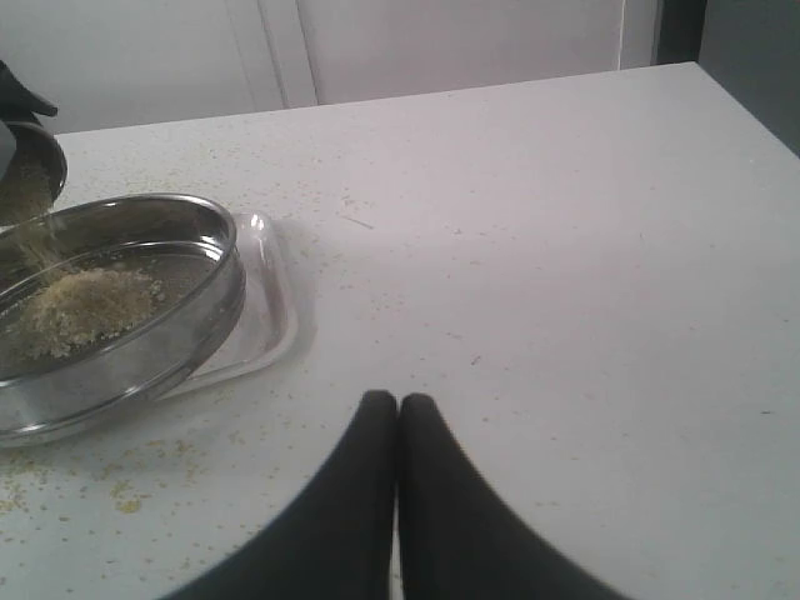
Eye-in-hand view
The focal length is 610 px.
**Question:** Measure how far the tray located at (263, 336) is from the gripper's fingertips. Say it as you would aloud.
**Answer:** Twenty-nine centimetres.

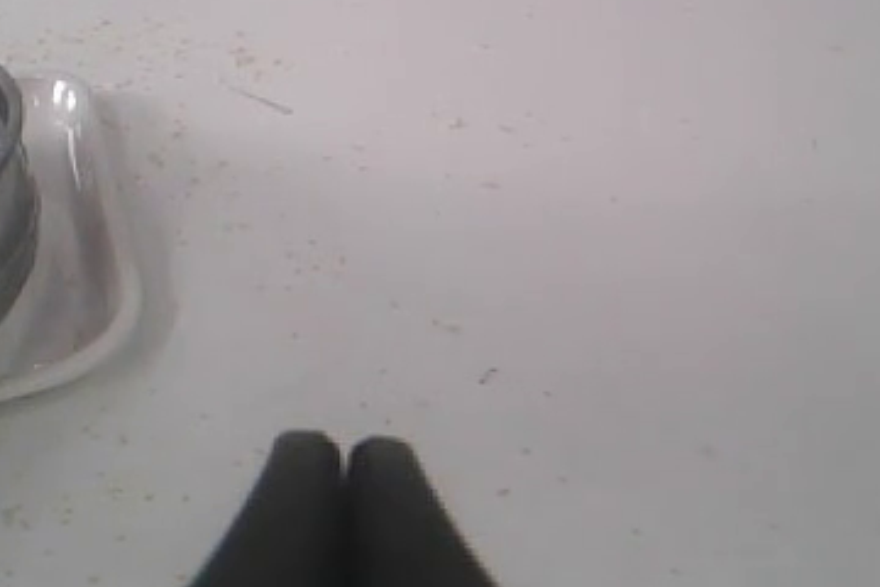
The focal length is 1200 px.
**Question:** Measure how far the tray located at (72, 316) is from the gripper's fingertips. Say it as you would aloud.
**Answer:** Twenty-nine centimetres.

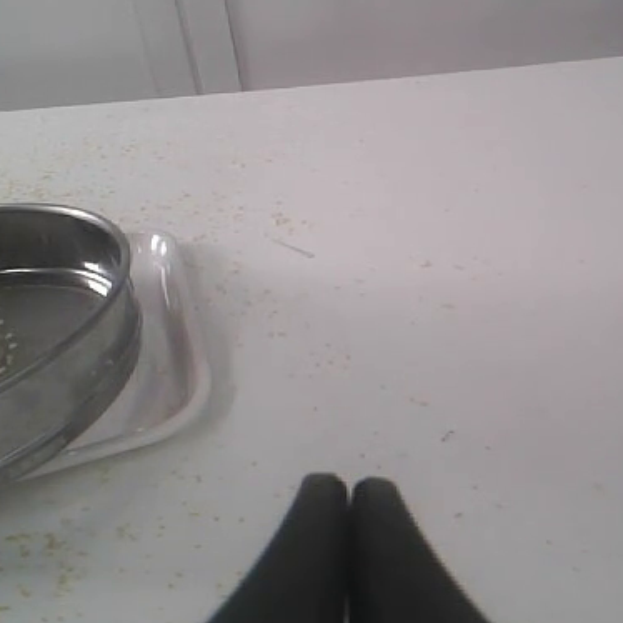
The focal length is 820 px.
**Question:** Measure how far the tray located at (164, 395) is from the gripper's fingertips. Say it as you would aloud.
**Answer:** Twenty-nine centimetres.

